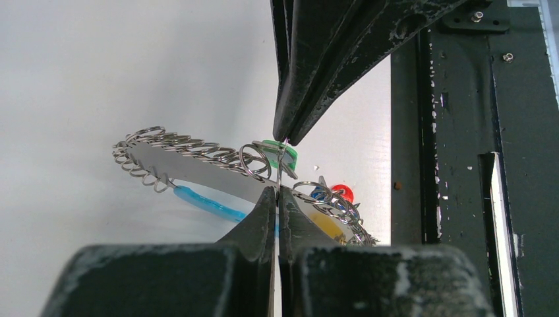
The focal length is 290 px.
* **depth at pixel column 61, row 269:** 10 inches
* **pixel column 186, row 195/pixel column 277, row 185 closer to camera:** pixel column 277, row 185
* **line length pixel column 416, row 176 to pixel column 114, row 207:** 11 inches
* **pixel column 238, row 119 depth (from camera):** 11 inches
